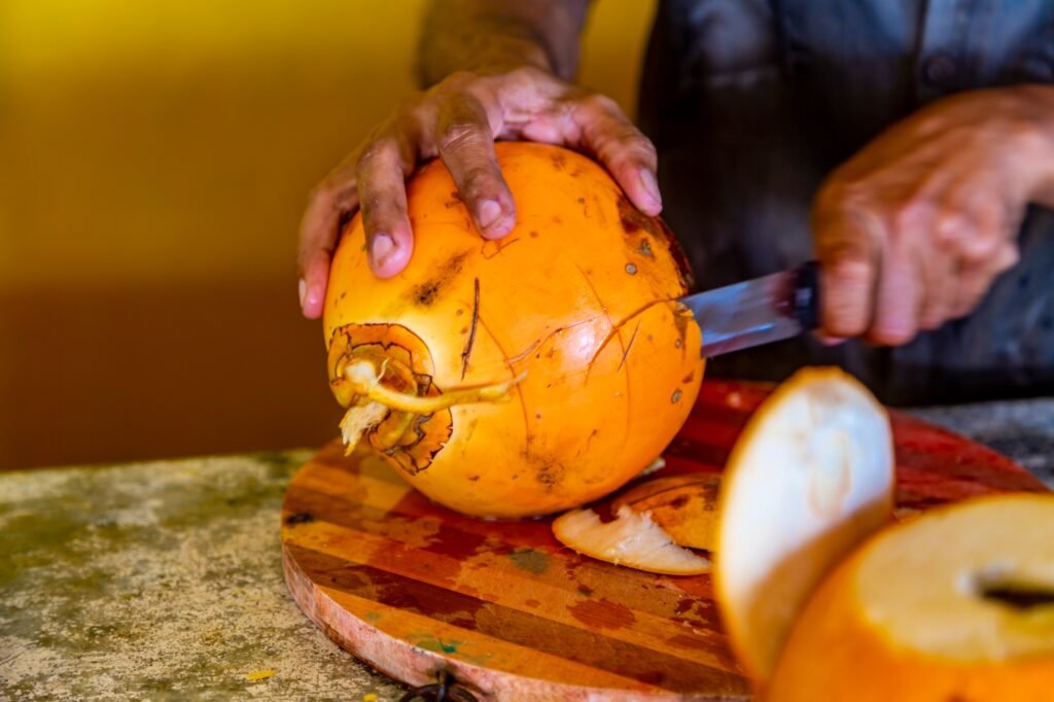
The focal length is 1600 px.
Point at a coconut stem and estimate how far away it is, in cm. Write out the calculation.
Position in the image: (422, 405)
Opposite edges: (350, 384), (506, 398)
Apparent span = √((506 - 350)² + (398 - 384)²) = 157 px
Actual span ≈ 6.9 cm
Distance = focal length × actual span / apparent span = 1600 × 6.9 / 157 = 70.3 cm
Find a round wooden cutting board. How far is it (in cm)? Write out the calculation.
Position in the image: (545, 586)
Opposite edges: (297, 602), (1041, 486)
Apparent span = √((1041 - 297)² + (602 - 486)²) = 753 px
Actual span ≈ 34.2 cm
Distance = focal length × actual span / apparent span = 1600 × 34.2 / 753 = 72.7 cm
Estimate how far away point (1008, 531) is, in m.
0.55
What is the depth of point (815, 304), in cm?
75.7
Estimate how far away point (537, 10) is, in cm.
102.5
